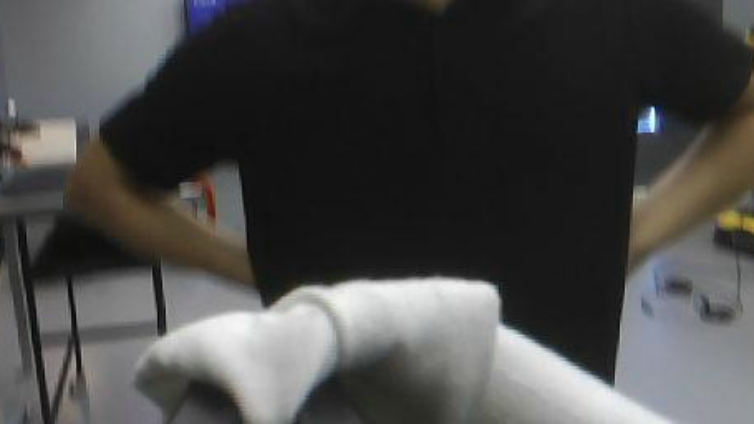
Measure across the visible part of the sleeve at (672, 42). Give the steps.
Real size ≈ 9.2 cm
Edges: (637, 90), (698, 8)
Size in pixels = √((698 - 637)² + (90 - 8)²) = 102 px
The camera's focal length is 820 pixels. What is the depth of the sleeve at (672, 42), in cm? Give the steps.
Depth = focal length · real size / size in pixels = 820 · 9.2 / 102 = 74.0 cm
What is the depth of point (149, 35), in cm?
431.4
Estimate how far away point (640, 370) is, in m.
2.97
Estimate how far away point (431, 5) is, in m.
0.71
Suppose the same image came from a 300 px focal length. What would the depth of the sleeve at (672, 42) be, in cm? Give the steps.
Depth = focal length · real size / size in pixels = 300 · 9.2 / 102 = 27.1 cm
